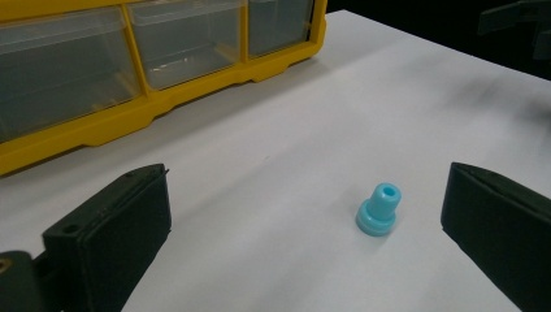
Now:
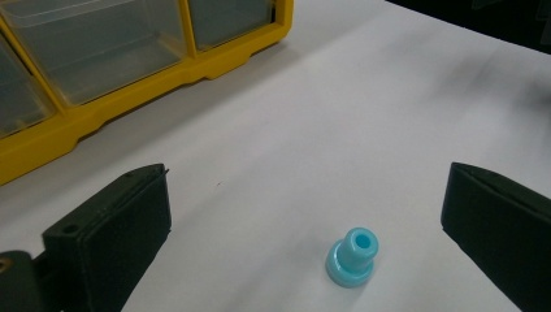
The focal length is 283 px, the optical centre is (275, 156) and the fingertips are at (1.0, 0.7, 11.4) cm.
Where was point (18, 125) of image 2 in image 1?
[112, 102]
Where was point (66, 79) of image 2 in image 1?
[153, 69]
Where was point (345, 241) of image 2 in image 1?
[374, 192]
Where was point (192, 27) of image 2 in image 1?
[248, 38]
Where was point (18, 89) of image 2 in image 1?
[113, 76]
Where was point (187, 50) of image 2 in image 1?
[241, 56]
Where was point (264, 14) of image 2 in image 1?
[300, 34]
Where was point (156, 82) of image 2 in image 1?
[215, 79]
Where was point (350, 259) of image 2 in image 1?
[378, 206]
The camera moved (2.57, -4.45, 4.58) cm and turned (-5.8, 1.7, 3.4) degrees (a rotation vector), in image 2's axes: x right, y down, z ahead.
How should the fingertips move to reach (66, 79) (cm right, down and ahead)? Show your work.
In image 1: (153, 69)
Lens distortion: small
Corrected for the turn = (153, 69) rotated by (5.8, -1.7, -3.4) degrees = (132, 43)
Parallax in x = 132 − 66 = 66 px
Pixels from centre = 132 − 275 = -143 px
Depth = (focal length × move right − pixels from centre × move ahead) ÷ parallax = (283 × 2.57 − (-143) × 4.58) ÷ 66 = (727.31 − (-654.94)) ÷ 66 = 1382.25 ÷ 66 = 20.9 cm
Right of the camera ≈ -15.6 cm
Down from the camera ≈ -5.7 cm
Offset = (right, down, depth) − fingertips = (-15.6, -5.7, 20.9) − (1.0, 0.7, 11.4) = (-16.6, -6.4, 9.5) cm
Between the fingers? no
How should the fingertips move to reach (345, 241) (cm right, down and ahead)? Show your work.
In image 1: (374, 192)
Lens distortion: small
Corrected for the turn = (374, 192) rotated by (5.8, -1.7, -3.4) degrees = (365, 157)
Parallax in y = 157 − 241 = -84 px
Pixels from centre = 157 − 156 = 1 px
Depth = (focal length × move down − pixels from centre × move ahead) ÷ parallax = (283 × (-4.45) − 1 × 4.58) ÷ (-84) = (-1259.35 − 4.58) ÷ (-84) = -1263.93 ÷ (-84) = 15.0 cm
Right of the camera = (x − centre x) × depth ÷ focal length = (345 − 275) × 15.0 ÷ 283 = 3.7 cm
Down from the camera = (y − centre y) × depth ÷ focal length = (241 − 156) × 15.0 ÷ 283 = 4.5 cm
Offset = (right, down, depth) − fingertips = (3.7, 4.5, 15.0) − (1.0, 0.7, 11.4) = (2.7, 3.8, 3.6) cm
Between the fingers? no
